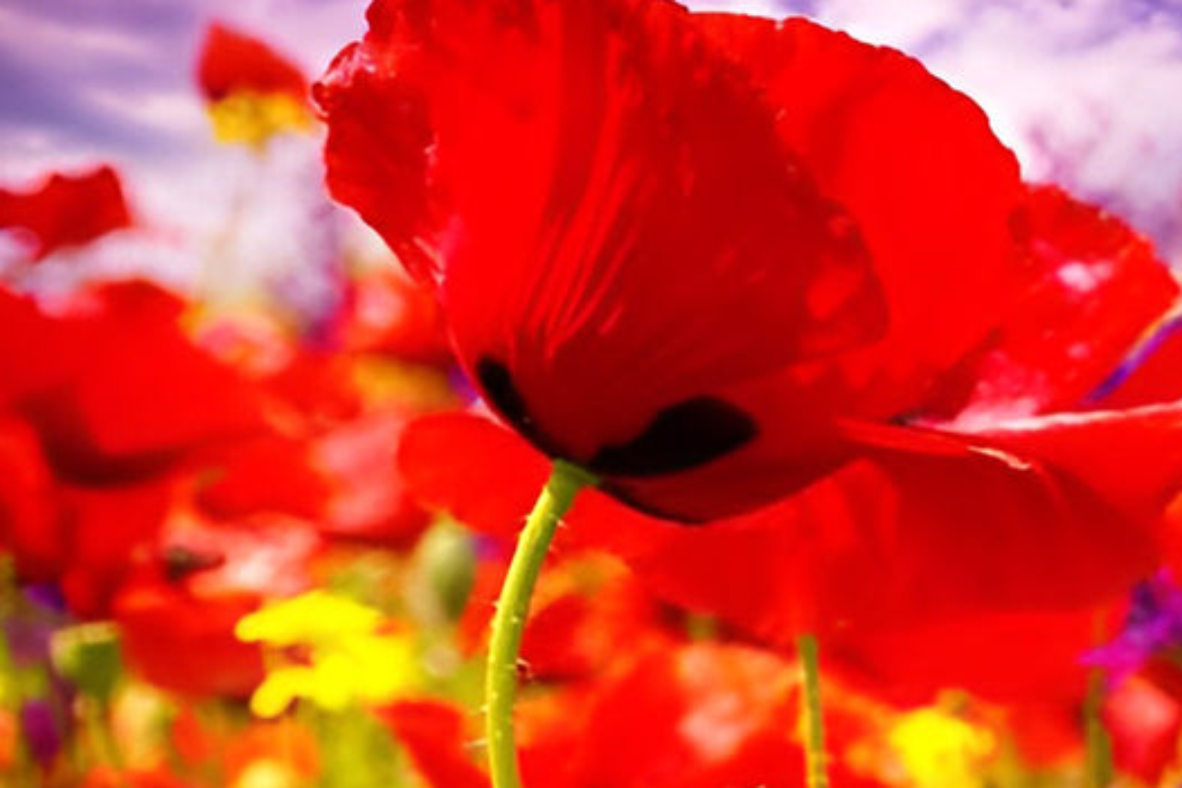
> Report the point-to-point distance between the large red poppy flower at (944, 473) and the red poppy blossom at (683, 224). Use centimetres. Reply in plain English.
In the real scene, the large red poppy flower at (944, 473) and the red poppy blossom at (683, 224) are separated by 3.5 centimetres, point to point.
